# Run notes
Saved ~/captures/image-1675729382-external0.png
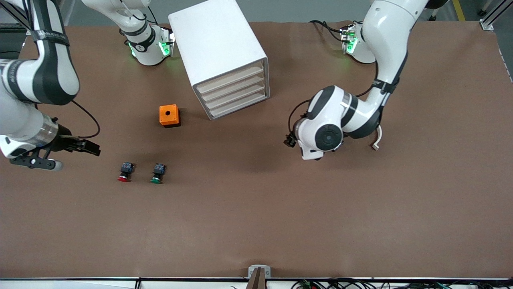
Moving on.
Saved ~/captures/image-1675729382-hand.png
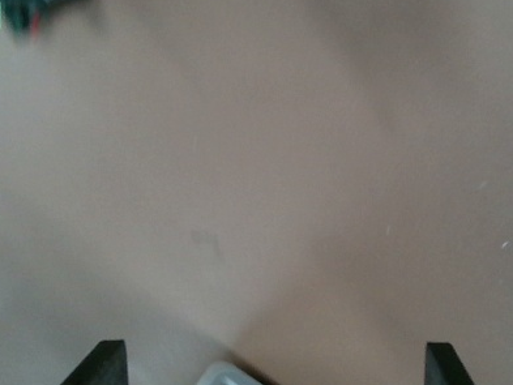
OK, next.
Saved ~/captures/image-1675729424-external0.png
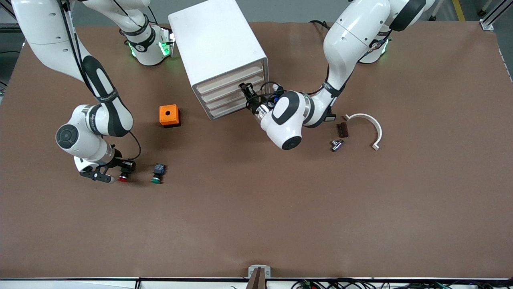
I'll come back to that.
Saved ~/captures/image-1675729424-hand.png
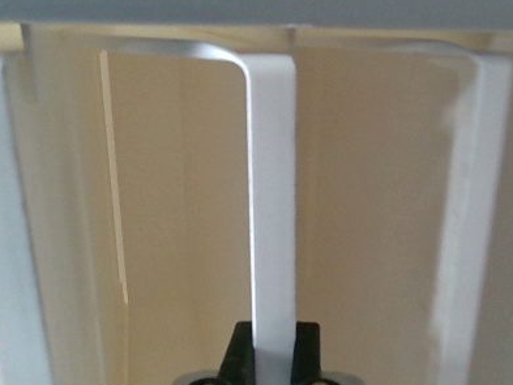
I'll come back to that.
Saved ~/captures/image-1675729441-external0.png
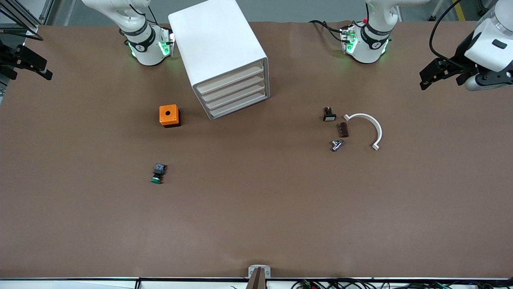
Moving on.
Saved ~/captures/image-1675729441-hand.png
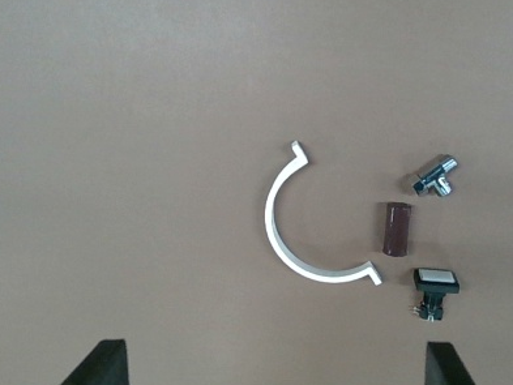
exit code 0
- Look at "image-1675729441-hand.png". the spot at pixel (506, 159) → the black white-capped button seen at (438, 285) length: 17.0 cm
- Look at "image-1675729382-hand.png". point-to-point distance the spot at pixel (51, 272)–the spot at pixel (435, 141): 33.6 cm
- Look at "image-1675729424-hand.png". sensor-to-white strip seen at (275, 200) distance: 13.7 cm
